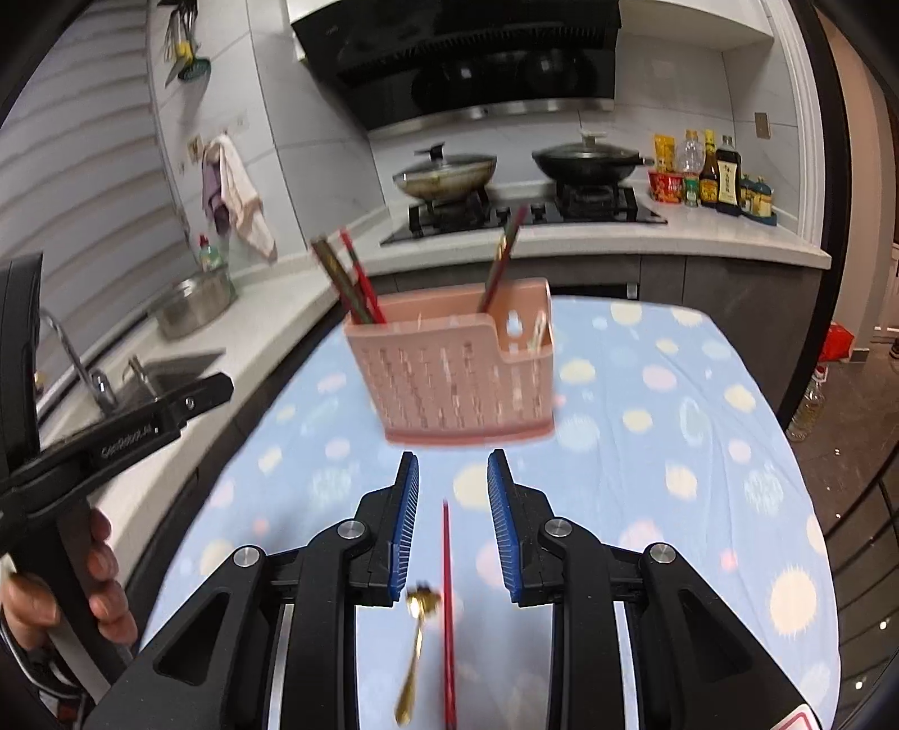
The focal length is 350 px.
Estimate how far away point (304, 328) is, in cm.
61.6
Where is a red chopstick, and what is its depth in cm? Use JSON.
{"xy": [448, 607], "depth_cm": 22.5}
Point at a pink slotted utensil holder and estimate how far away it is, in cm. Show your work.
Pixel: (455, 370)
Endpoints: (362, 375), (552, 356)
Span in the image = √((552 − 362)² + (375 − 356)²) = 191 px
Actual span ≈ 17.5 cm
Distance from the camera = focal length × actual span ÷ span in the image = 350 × 17.5 ÷ 191 = 32.1 cm
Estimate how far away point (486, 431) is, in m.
0.344
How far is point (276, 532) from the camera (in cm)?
29.8
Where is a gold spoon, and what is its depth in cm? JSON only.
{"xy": [416, 645], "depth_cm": 20.1}
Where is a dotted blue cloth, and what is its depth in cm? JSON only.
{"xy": [673, 450], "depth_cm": 29.1}
